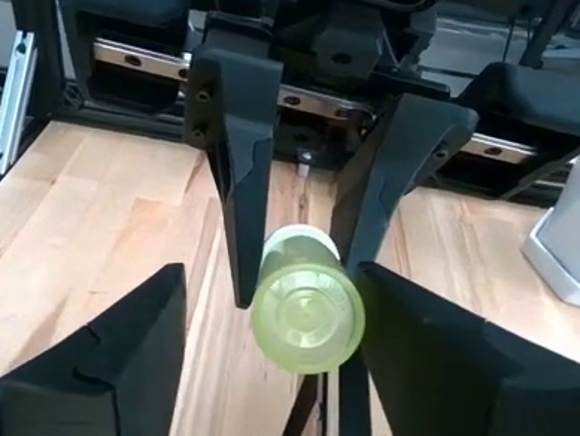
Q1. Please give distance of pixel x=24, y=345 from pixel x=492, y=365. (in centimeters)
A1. 36.6 cm

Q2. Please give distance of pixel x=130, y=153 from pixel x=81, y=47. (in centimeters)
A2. 41.2 cm

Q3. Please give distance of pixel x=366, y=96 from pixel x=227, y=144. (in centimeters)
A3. 5.3 cm

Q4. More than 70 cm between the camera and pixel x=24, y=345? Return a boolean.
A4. False

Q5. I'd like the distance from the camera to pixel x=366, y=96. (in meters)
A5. 0.163 m

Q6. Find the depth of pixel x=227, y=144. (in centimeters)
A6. 13.8 cm

